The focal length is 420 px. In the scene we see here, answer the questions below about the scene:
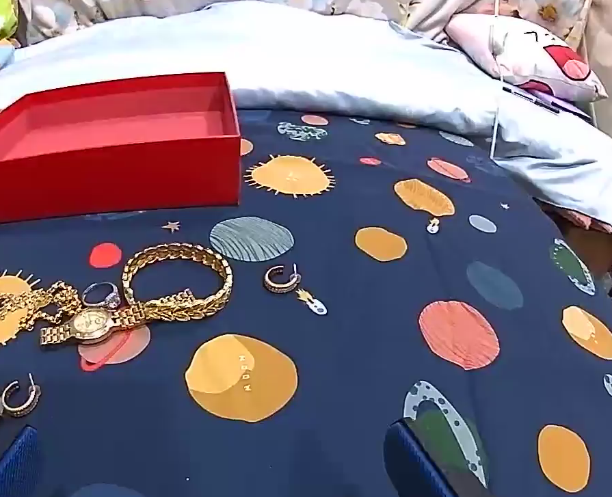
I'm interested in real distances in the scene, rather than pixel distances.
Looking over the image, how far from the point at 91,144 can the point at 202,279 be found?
0.253m

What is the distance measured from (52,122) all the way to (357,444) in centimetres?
47.2

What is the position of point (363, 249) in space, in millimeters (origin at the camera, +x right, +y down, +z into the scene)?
(35, 0, 260)

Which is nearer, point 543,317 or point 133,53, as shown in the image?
point 543,317

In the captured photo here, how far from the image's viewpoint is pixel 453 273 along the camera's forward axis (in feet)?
0.830

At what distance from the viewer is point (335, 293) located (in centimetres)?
22.1

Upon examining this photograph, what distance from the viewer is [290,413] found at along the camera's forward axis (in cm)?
15.7

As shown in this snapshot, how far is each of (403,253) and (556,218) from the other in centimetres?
43.4

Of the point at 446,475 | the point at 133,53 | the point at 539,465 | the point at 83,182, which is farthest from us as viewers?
the point at 133,53

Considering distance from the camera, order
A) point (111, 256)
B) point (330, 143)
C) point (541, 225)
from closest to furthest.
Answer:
1. point (111, 256)
2. point (541, 225)
3. point (330, 143)

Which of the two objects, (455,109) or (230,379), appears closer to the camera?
(230,379)

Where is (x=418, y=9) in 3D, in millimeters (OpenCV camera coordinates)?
(373, -722, 1105)

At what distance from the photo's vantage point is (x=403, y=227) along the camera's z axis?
28.9 cm

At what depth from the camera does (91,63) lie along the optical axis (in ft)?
1.859

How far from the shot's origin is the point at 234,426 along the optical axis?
149mm

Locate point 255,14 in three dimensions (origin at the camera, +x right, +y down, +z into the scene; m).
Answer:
(-0.105, -0.657, 1.049)

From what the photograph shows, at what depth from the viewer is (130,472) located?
12.5 cm

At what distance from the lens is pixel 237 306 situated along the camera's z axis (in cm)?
20.4

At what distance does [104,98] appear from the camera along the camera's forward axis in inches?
16.78

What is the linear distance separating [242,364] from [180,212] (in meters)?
0.133

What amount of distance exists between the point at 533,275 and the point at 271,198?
7.62 inches

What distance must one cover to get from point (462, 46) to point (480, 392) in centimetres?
117.0

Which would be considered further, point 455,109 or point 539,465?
point 455,109
